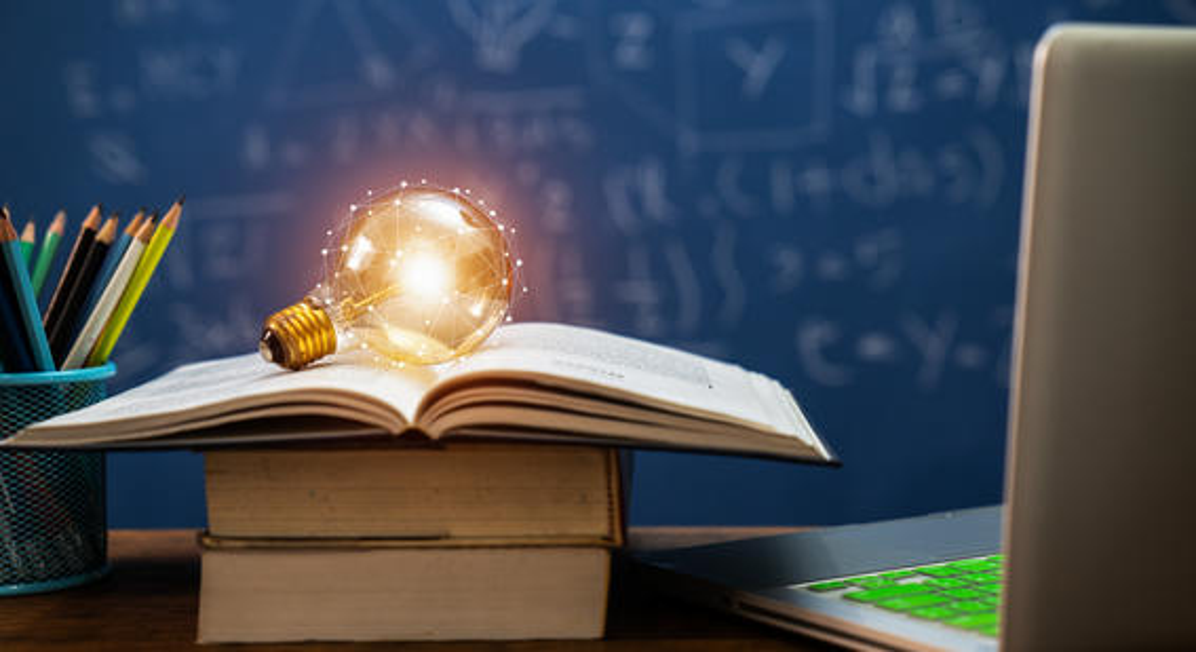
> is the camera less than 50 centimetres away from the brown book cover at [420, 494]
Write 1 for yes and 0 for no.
0
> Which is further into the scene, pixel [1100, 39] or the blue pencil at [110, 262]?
blue pencil at [110, 262]
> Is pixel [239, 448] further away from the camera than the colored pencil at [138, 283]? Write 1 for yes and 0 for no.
0
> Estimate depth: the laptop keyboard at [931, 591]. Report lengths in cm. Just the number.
74.4
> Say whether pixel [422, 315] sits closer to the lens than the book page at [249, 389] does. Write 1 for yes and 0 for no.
0
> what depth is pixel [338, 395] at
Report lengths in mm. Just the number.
722
